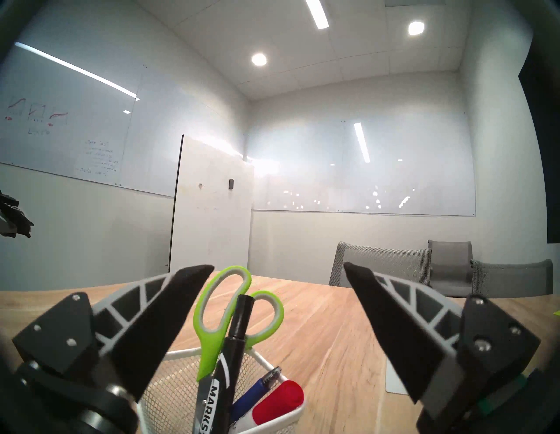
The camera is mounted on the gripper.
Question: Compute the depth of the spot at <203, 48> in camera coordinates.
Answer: That's 230.9 centimeters.

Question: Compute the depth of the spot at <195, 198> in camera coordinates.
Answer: That's 216.9 centimeters.

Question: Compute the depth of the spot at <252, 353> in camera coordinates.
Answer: That's 16.9 centimeters.

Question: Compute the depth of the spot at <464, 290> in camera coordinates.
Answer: That's 161.3 centimeters.

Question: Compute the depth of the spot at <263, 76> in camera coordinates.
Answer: That's 277.3 centimeters.

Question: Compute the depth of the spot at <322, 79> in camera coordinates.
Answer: That's 272.2 centimeters.

